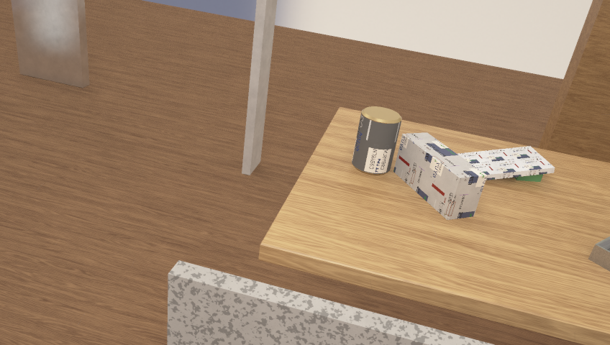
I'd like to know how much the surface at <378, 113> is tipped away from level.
0 deg

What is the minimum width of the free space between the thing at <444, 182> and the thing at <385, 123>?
0.7 cm

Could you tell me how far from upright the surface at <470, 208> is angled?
0 deg

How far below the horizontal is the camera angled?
27 deg

